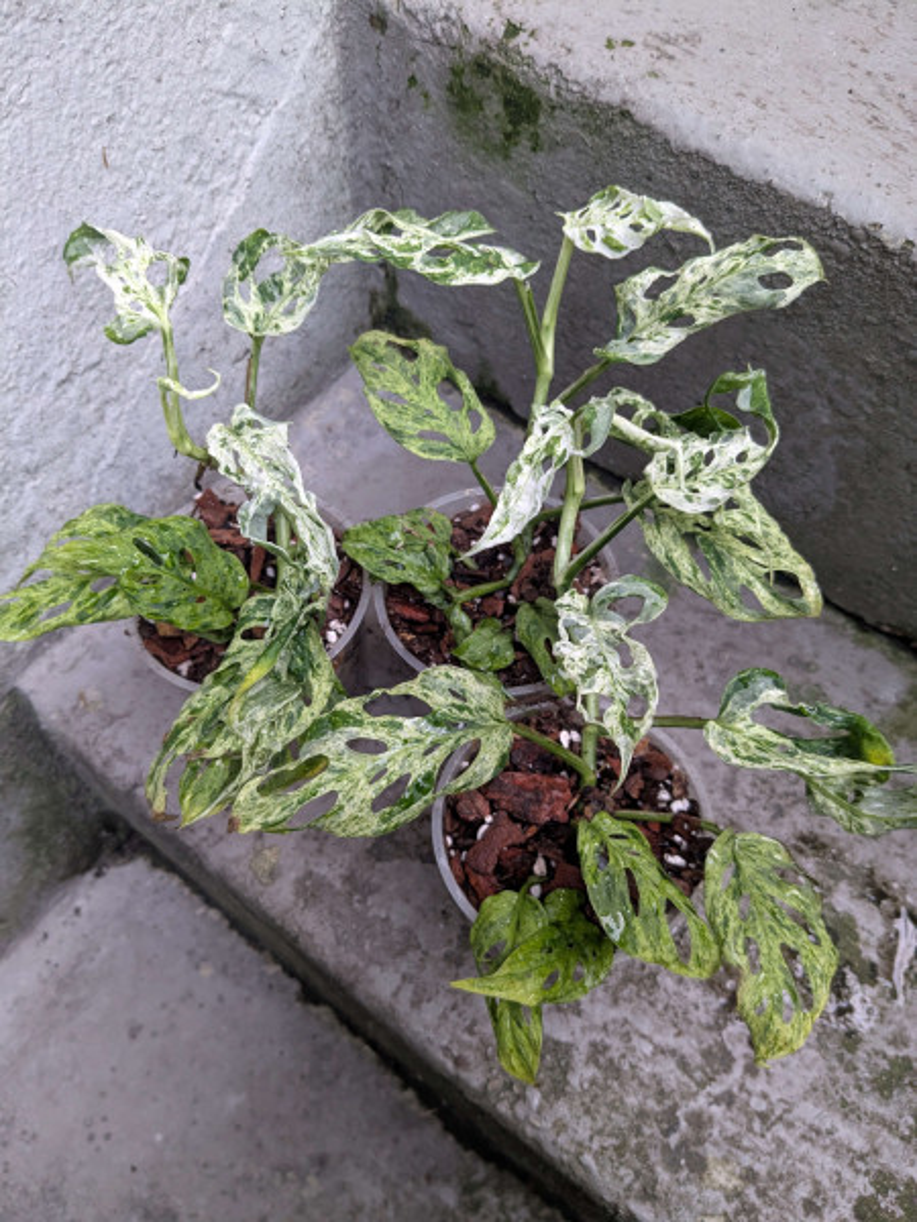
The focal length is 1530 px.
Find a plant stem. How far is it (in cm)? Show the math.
Location: (176, 406)
Endpoints: (164, 326), (188, 457)
Size in pixels = sqrt((188 - 164)**2 + (457 - 326)**2) = 133 px
True size ~ 5.3 cm
Distance = focal length * true size / size in pixels = 1530 * 5.3 / 133 = 61.0 cm
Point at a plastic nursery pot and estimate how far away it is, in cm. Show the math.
Location: (465, 756)
Endpoints: (433, 834), (683, 752)
Size in pixels = sqrt((683 - 433)**2 + (834 - 752)**2) = 263 px
True size ~ 11.3 cm
Distance = focal length * true size / size in pixels = 1530 * 11.3 / 263 = 65.7 cm
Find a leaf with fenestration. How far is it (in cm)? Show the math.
Location: (386, 758)
Endpoints: (239, 819), (502, 707)
Size in pixels = sqrt((502 - 239)**2 + (819 - 707)**2) = 286 px
True size ~ 10.8 cm
Distance = focal length * true size / size in pixels = 1530 * 10.8 / 286 = 57.8 cm
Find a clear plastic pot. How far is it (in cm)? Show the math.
Location: (451, 512)
Endpoints: (388, 640), (594, 526)
Size in pixels = sqrt((594 - 388)**2 + (640 - 526)**2) = 235 px
True size ~ 11.4 cm
Distance = focal length * true size / size in pixels = 1530 * 11.4 / 235 = 74.2 cm
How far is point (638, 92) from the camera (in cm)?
66.0
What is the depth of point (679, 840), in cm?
64.4
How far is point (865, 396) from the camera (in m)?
0.68
